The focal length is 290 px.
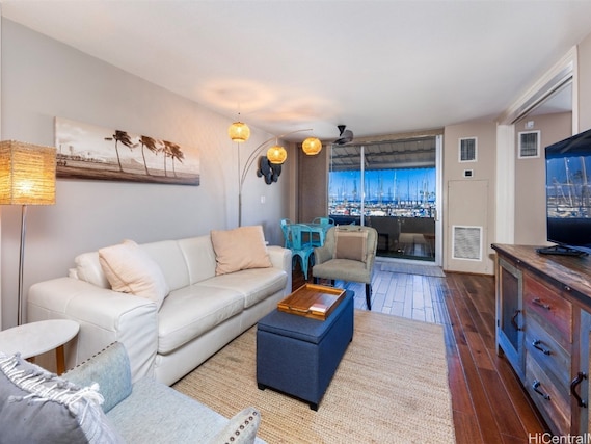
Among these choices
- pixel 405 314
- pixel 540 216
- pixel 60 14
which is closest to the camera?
pixel 60 14

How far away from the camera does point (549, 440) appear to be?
5.02 feet

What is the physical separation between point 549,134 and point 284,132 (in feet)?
13.3

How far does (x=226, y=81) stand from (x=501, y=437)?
3.38 metres

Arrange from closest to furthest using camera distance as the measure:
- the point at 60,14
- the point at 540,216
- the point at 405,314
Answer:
1. the point at 60,14
2. the point at 405,314
3. the point at 540,216

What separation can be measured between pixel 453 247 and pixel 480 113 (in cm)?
215

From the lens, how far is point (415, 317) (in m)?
3.12

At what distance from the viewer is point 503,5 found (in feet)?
6.32

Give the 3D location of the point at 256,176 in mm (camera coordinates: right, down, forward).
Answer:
(-680, -773, 4858)

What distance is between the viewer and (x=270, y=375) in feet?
5.94

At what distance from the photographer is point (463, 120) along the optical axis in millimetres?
4676

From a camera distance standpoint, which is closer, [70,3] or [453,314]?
[70,3]

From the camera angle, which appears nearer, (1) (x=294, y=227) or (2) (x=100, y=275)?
(2) (x=100, y=275)

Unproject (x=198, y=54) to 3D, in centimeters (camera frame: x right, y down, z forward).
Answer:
(-81, -139, 237)

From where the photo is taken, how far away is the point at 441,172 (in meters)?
5.27

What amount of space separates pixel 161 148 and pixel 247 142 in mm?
1767

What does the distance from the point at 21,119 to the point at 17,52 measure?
0.45 meters

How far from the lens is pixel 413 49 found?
7.91ft

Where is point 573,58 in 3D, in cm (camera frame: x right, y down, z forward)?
(230, -135, 252)

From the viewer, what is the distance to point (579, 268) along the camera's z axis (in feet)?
5.13

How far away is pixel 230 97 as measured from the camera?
331cm

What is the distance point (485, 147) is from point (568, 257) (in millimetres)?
3583
